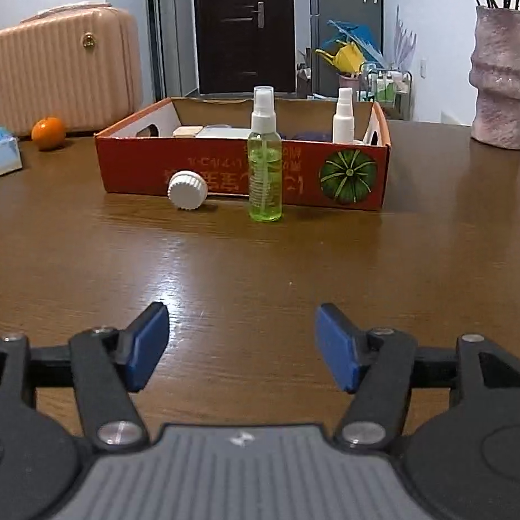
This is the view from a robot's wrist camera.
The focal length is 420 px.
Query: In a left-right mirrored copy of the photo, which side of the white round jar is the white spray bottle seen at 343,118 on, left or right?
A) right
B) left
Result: B)
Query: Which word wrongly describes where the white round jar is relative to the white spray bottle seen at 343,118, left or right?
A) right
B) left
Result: A)
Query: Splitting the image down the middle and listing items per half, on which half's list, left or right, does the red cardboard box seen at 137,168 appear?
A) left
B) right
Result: A)
